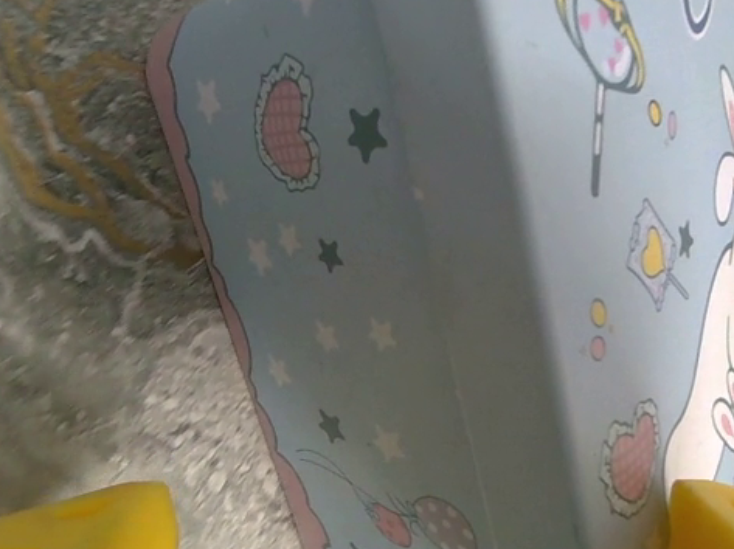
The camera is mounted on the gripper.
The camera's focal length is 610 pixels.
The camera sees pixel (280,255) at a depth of 9.8 centimetres.
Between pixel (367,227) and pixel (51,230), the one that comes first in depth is pixel (367,227).
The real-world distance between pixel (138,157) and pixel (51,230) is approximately 2.0 centimetres.
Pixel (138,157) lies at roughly 11.0 centimetres from the camera.
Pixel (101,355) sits 10.6 centimetres from the camera.
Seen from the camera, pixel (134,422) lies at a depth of 11.0 centimetres.
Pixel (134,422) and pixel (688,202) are 10.0 centimetres apart.
